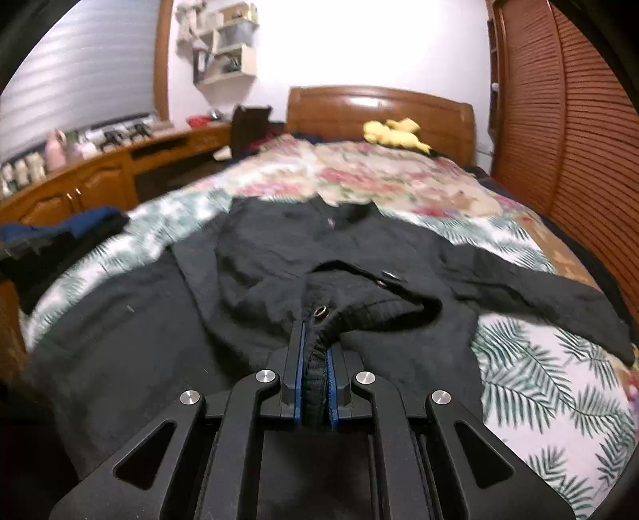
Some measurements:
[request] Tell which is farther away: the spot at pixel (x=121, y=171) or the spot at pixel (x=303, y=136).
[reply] the spot at pixel (x=303, y=136)
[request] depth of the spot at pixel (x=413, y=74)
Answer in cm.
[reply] 135.8 centimeters
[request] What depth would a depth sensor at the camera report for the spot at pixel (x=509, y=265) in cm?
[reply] 32.6 centimeters
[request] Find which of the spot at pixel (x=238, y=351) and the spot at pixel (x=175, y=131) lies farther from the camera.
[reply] the spot at pixel (x=175, y=131)
